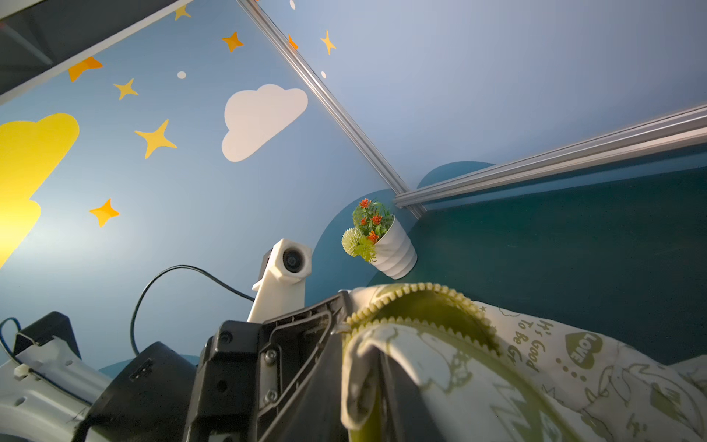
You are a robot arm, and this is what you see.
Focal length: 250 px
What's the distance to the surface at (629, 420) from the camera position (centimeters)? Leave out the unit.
16.8
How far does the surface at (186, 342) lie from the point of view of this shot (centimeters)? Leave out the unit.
65.1
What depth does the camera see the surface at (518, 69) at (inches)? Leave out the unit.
15.1
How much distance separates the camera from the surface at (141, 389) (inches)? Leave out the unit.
6.3
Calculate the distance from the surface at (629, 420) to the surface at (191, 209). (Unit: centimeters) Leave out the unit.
83.4
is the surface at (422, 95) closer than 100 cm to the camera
yes
